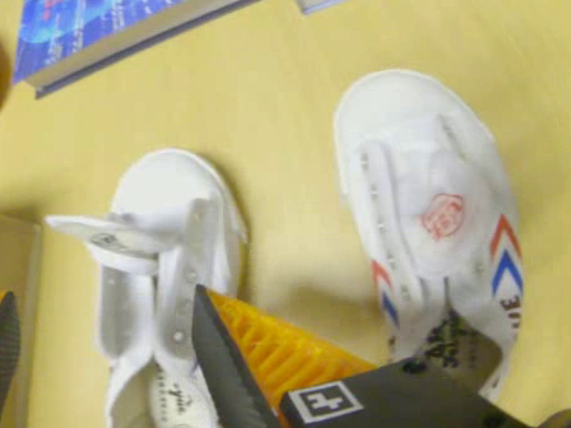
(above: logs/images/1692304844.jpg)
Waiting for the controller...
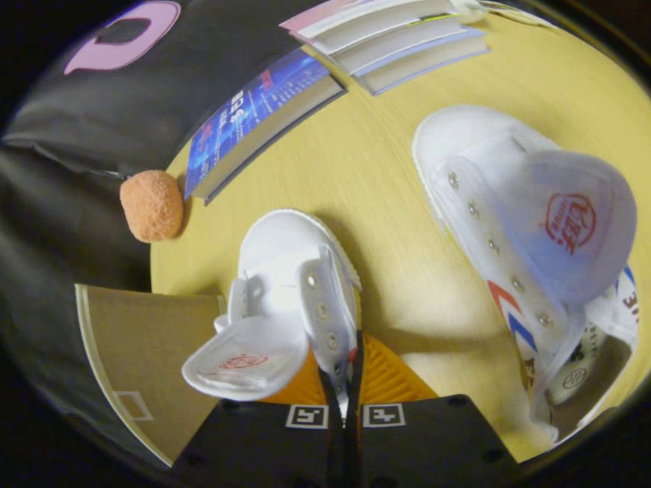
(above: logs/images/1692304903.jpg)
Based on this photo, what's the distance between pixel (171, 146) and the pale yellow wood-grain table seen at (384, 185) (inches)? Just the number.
25.6
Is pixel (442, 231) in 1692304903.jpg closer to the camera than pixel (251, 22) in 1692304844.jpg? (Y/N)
Y.
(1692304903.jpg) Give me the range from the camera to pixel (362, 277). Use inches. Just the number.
7.0
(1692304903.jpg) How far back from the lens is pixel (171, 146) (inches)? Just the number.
20.9
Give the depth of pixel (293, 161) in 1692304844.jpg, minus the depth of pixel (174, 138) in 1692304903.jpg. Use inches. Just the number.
-9.8
